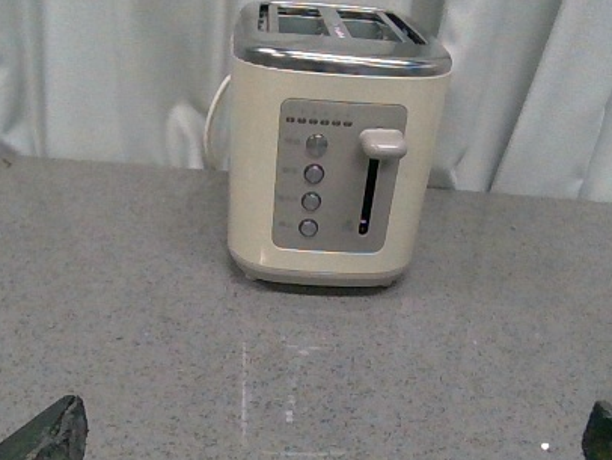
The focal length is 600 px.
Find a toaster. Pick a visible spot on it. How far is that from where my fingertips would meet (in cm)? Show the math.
Where the fingertips would meet: at (334, 417), depth ≈ 10.2 cm
Toaster: at (339, 86), depth ≈ 39.2 cm
Ahead = object depth - fingertip depth = 39.2 - 10.2 = 29.0 cm
Right of the fingertips ≈ 3.3 cm
Down from the fingertips ≈ -16.2 cm
Total distance = √(ahead² + right² + down²) = √(29.0² + 3.3² + (-16.2)²) = 33.4 cm
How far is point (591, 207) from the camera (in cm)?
68.6
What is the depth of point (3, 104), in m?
0.682
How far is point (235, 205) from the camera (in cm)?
45.9
